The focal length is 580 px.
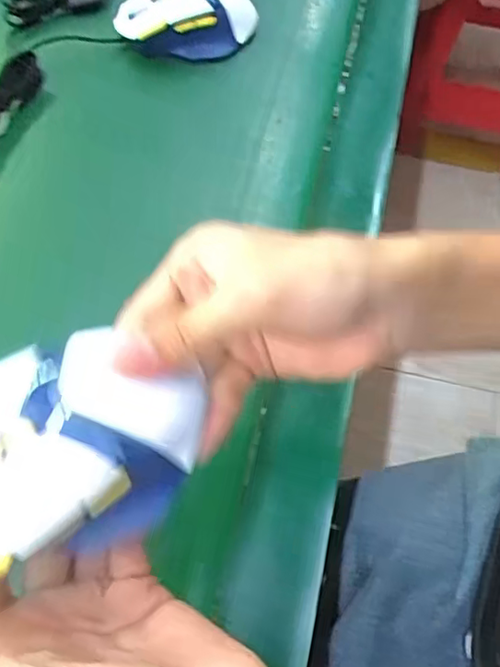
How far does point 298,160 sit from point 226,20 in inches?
5.72

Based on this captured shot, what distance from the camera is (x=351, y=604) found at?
0.398 metres

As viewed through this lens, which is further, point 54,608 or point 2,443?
point 54,608

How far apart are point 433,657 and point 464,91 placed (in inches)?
49.73

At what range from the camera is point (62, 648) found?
8.12 inches

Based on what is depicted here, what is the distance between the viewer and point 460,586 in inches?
15.27

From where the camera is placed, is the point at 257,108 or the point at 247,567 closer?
the point at 247,567

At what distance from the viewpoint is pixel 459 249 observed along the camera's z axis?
0.835 ft

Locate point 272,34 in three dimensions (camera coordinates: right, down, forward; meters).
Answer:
(0.020, -0.277, 0.535)

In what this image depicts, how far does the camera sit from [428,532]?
0.402m

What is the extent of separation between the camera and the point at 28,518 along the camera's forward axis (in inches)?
7.49

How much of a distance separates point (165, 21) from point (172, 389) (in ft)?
1.250

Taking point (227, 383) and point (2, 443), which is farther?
point (227, 383)

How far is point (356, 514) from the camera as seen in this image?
1.417 feet

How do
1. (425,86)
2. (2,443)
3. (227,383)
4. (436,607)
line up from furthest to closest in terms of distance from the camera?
1. (425,86)
2. (436,607)
3. (227,383)
4. (2,443)

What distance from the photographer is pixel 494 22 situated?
58.00 inches

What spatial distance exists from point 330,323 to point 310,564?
159 millimetres

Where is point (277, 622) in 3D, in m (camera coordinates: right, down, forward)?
(0.015, 0.152, 0.307)

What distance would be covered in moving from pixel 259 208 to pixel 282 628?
276 millimetres

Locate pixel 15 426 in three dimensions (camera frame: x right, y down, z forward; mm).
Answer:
(-78, 31, 193)

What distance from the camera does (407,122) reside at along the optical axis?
52.98 inches

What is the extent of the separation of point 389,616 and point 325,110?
1.287ft

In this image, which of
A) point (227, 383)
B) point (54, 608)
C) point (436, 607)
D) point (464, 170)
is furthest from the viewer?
point (464, 170)
